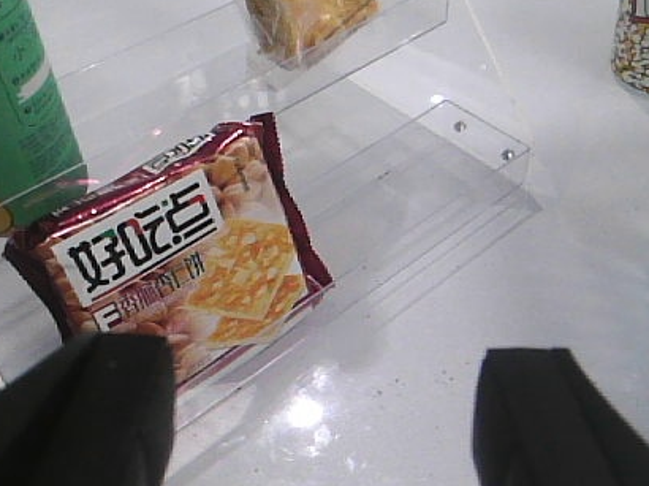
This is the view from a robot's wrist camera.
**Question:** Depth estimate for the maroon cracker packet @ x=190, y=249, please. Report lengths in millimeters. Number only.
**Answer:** 386

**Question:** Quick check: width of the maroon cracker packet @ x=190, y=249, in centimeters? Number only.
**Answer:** 13.6

